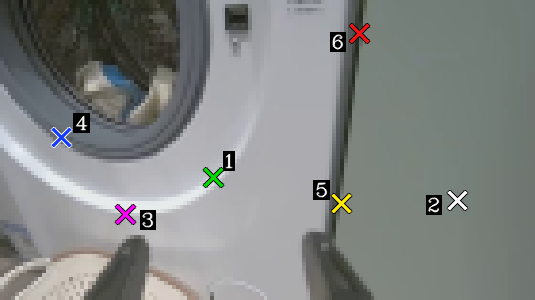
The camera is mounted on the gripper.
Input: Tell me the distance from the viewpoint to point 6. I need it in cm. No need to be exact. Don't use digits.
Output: thirty-three centimetres
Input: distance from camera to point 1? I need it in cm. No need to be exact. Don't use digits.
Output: forty-four centimetres
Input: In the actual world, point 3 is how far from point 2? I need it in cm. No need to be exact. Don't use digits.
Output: forty centimetres
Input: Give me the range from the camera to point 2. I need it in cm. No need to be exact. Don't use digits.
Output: thirty-six centimetres
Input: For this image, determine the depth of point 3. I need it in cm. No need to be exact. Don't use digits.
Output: fifty centimetres
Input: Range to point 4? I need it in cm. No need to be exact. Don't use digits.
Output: forty-nine centimetres
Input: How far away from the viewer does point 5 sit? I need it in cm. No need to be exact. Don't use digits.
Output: thirty-nine centimetres
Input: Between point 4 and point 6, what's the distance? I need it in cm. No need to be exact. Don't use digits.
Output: forty centimetres
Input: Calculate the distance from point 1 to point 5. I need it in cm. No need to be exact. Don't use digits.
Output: fifteen centimetres
